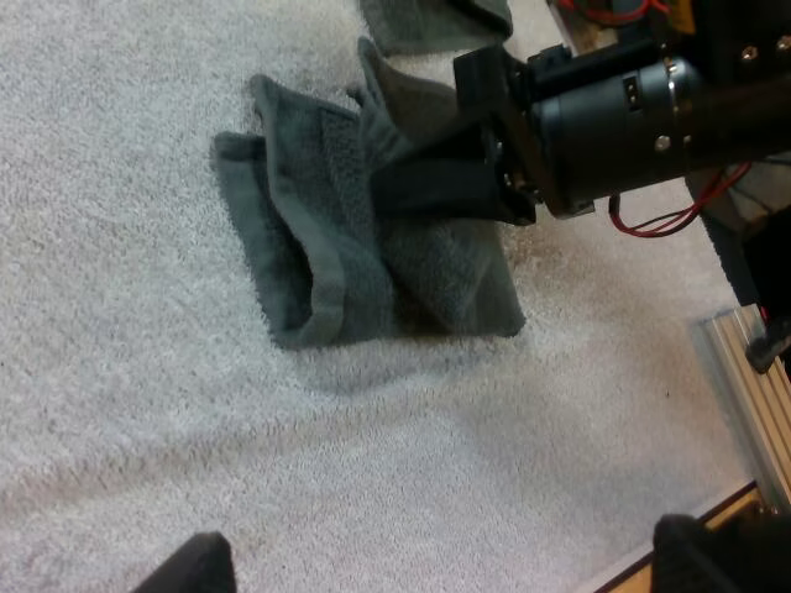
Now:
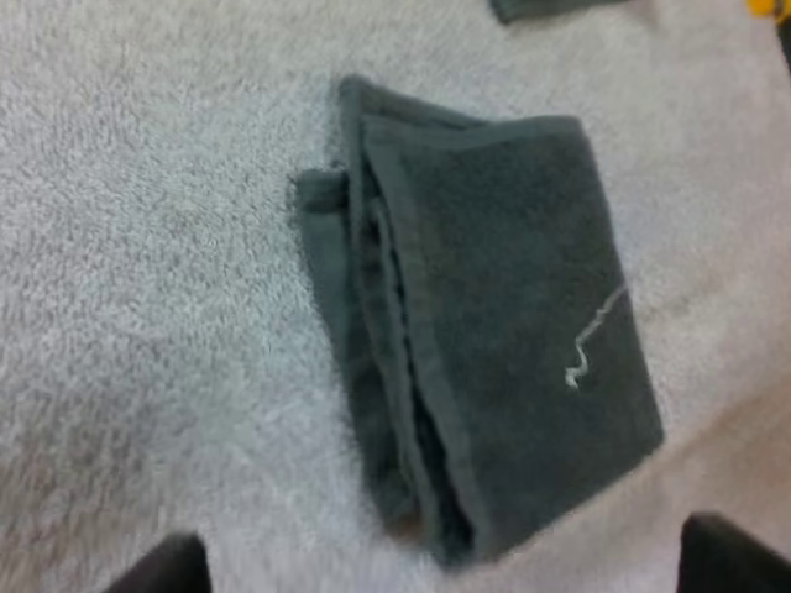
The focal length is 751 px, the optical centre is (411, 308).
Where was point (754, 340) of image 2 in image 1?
[627, 299]
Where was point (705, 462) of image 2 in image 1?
[579, 384]
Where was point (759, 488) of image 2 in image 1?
[639, 418]
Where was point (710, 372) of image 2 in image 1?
[580, 314]
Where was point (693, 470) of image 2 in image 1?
[568, 387]
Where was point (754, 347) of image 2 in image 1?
[627, 305]
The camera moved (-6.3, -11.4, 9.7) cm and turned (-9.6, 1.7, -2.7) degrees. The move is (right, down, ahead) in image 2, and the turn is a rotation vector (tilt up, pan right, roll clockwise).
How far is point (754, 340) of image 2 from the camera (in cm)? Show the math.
In image 1: (627, 299)
Lens distortion: small
Corrected for the turn = (627, 299) rotated by (9.6, -1.7, 2.7) degrees = (609, 182)
Disparity in y = 182 - 340 = -158 px
Pixels from centre = 182 - 308 = -126 px
Depth = (focal length × move down - pixels from centre × move ahead) / disparity = (751 × (-11.4) - (-126) × 9.7) / (-158) = (-8561.4 - (-1222.2)) / (-158) = -7339.2 / (-158) = 46.5 cm
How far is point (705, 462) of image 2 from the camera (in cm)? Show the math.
In image 1: (579, 384)
Lens distortion: small
Corrected for the turn = (579, 384) rotated by (9.6, -1.7, 2.7) degrees = (554, 265)
Disparity in y = 265 - 462 = -197 px
Pixels from centre = 265 - 308 = -43 px
Depth = (focal length × move down - pixels from centre × move ahead) / disparity = (751 × (-11.4) - (-43) × 9.7) / (-197) = (-8561.4 - (-417.1)) / (-197) = -8144.3 / (-197) = 41.3 cm
